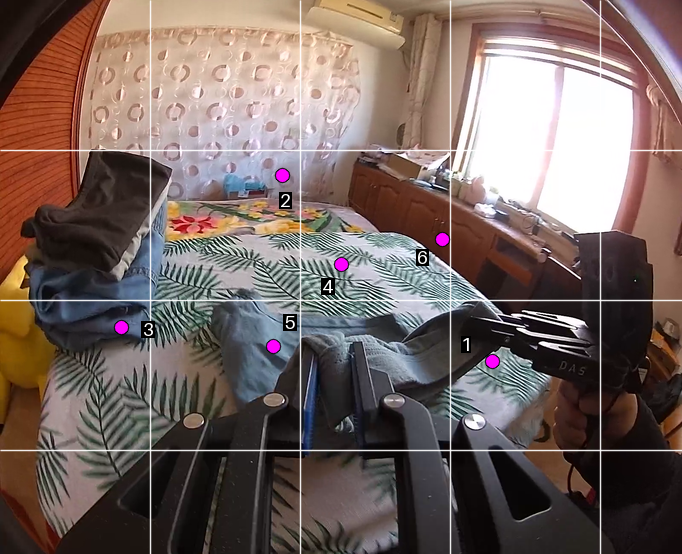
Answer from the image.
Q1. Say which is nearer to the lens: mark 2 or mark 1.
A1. mark 1

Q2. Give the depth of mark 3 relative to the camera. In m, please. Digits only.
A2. 0.202

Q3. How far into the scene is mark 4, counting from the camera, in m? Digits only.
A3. 0.443

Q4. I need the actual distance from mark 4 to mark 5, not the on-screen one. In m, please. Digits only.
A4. 0.234

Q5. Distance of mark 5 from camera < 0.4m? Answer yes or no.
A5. yes

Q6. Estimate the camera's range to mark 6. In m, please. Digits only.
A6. 1.530

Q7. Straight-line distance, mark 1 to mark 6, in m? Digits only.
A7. 1.363

